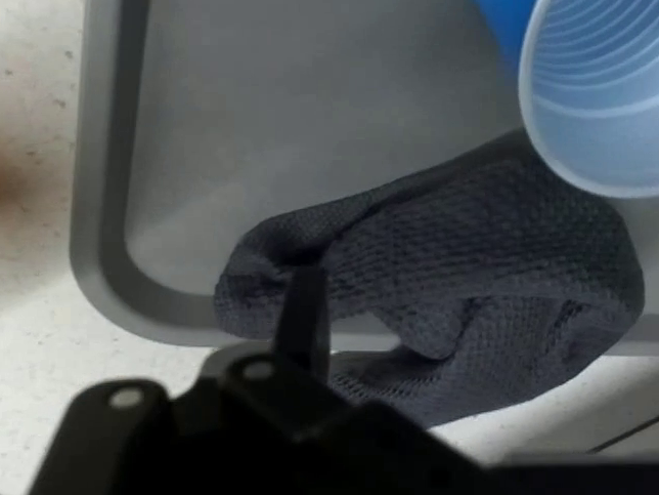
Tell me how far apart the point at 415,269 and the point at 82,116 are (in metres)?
0.14

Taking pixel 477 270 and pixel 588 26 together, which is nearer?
pixel 588 26

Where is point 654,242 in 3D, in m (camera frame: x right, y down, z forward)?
(0.175, -0.003, 0.391)

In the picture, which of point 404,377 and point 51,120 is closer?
point 51,120

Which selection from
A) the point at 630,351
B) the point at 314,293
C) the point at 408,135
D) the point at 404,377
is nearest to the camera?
the point at 314,293

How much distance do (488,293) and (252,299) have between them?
0.330 ft

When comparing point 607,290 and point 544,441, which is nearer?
point 607,290

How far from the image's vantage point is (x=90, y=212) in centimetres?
30.1

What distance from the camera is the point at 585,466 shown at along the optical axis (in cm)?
9.1

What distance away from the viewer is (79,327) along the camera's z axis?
360 mm

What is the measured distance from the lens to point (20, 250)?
326 millimetres

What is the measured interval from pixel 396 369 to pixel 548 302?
3.25 inches

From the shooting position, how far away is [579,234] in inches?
11.89

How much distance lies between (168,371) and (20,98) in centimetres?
16.2

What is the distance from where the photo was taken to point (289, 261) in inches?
12.96

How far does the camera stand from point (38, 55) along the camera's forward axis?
272 millimetres

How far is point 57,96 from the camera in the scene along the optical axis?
28.4 cm

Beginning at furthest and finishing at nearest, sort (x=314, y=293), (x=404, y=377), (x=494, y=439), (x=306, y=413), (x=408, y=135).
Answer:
(x=494, y=439) → (x=404, y=377) → (x=408, y=135) → (x=314, y=293) → (x=306, y=413)

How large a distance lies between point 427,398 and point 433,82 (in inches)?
5.35

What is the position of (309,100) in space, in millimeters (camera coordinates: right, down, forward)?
(-8, -59, 299)

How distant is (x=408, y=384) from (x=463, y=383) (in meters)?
0.03

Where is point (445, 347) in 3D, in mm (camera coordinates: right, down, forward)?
(49, 42, 312)

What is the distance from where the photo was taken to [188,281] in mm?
349
